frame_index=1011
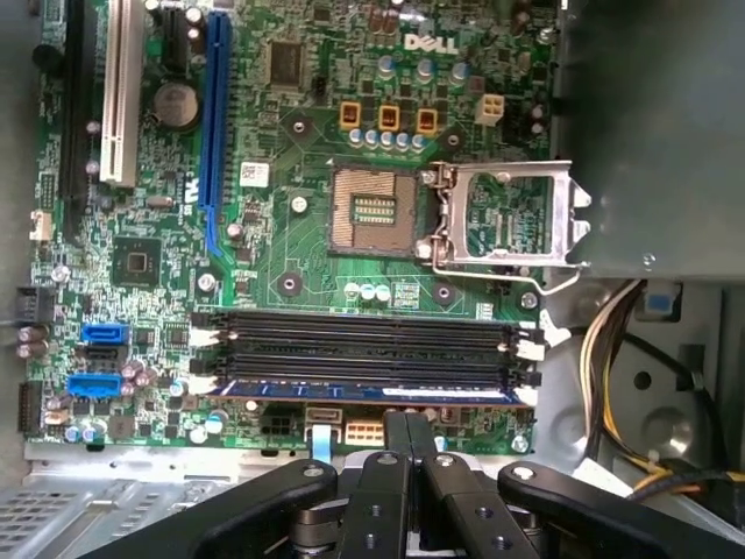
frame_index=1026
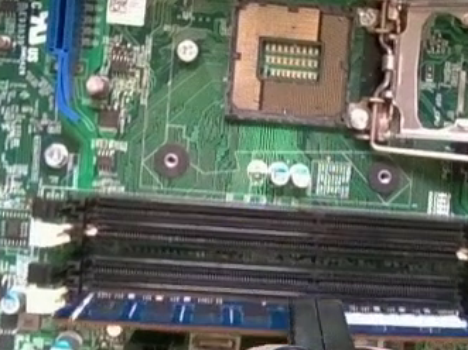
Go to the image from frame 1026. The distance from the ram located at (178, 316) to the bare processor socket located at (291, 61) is 4 inches.
